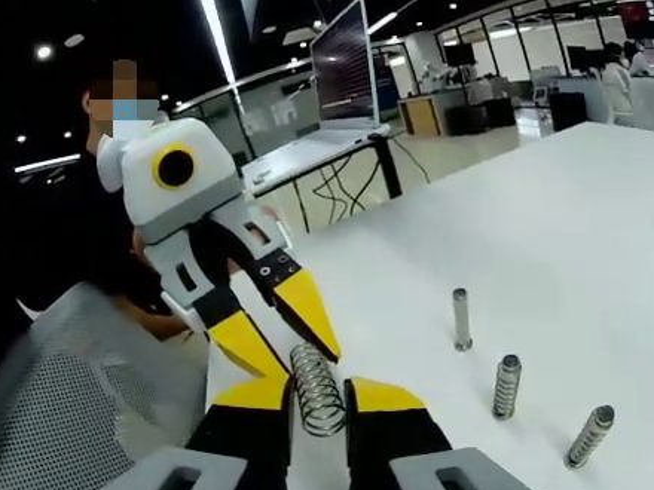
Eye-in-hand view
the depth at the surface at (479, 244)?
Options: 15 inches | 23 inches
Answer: 15 inches
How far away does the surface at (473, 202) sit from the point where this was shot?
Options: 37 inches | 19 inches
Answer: 19 inches
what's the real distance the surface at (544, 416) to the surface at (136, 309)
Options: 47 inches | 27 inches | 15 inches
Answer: 15 inches
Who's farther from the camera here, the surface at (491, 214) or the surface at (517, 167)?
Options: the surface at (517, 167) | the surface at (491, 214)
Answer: the surface at (517, 167)
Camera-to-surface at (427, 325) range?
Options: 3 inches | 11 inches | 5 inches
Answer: 11 inches
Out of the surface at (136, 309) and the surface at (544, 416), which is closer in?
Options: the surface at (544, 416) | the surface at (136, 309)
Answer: the surface at (544, 416)
